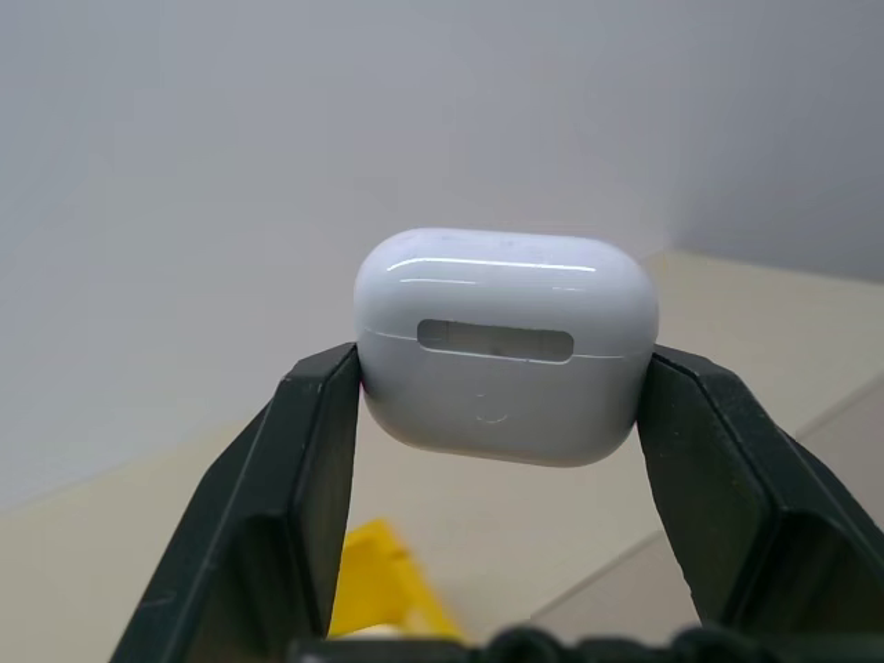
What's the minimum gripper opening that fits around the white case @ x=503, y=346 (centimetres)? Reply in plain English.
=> Looks like 4.7 cm.
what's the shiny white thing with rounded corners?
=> it looks like a wireless earbud charging case.
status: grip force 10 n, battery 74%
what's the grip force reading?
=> the grip force is 10 n.
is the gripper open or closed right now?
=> partly open, gripping something
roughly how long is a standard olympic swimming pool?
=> 50 metres
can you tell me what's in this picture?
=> two black gripper fingers are holding a glossy white earbud case up in front of a plain grey wall and a pale surface, with something yellow blurred below.
